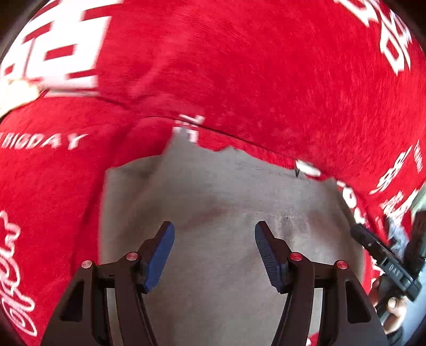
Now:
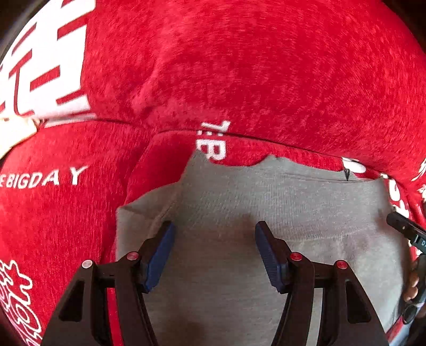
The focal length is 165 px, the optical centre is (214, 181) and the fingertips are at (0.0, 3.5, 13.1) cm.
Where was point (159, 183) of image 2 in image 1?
[141, 155]
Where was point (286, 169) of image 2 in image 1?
[242, 159]
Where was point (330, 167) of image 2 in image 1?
[282, 164]
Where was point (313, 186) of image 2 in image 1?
[264, 176]
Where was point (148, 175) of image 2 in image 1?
[133, 148]
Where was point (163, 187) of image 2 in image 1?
[145, 156]
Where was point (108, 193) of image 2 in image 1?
[99, 159]
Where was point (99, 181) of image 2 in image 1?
[93, 148]
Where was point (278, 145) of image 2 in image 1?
[238, 140]
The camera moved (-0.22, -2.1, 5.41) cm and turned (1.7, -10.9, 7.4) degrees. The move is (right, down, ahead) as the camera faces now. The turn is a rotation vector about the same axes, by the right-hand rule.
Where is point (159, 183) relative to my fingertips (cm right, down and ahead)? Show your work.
Match in image 1: (141, 155)
Lens distortion: too large to triangulate
Estimated depth ≈ 17.2 cm
Right of the camera ≈ -5.9 cm
Down from the camera ≈ 0.3 cm
From the fingertips = (right, down, depth) − fingertips = (-5.9, 0.3, 17.2) − (0.0, 3.5, 13.1) = (-5.9, -3.2, 4.1) cm
Would closing now pinch that exact spot? no
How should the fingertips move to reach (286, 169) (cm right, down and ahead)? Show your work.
Match in image 1: (242, 159)
Lens distortion: too large to triangulate
Estimated depth ≈ 17.7 cm
Right of the camera ≈ 8.4 cm
Down from the camera ≈ -1.4 cm
From the fingertips = (right, down, depth) − fingertips = (8.4, -1.4, 17.7) − (0.0, 3.5, 13.1) = (8.4, -4.9, 4.6) cm
Would closing now pinch that exact spot? no
